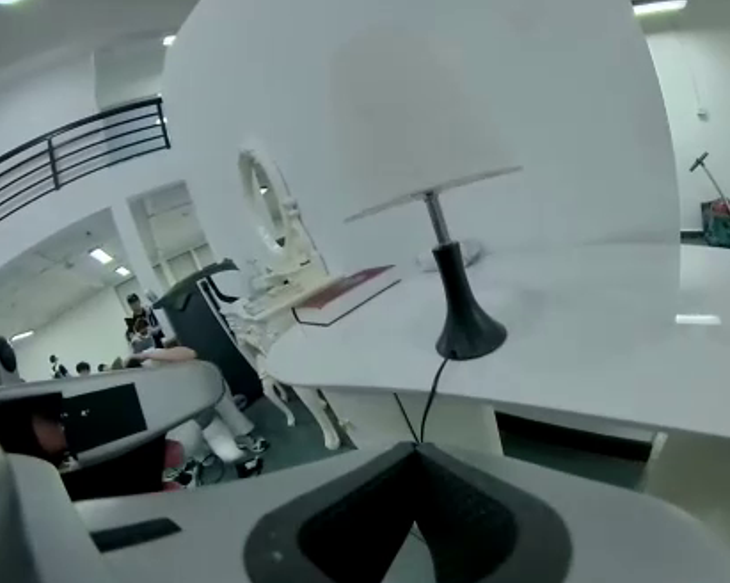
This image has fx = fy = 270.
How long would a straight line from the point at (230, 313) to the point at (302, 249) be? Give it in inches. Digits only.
24.8
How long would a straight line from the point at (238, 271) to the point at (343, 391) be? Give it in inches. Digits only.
82.6
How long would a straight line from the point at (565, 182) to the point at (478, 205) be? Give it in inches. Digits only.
9.2
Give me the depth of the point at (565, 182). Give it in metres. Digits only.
0.491
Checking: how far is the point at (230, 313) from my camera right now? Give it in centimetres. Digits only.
159.7
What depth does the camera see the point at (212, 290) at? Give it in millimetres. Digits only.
1963
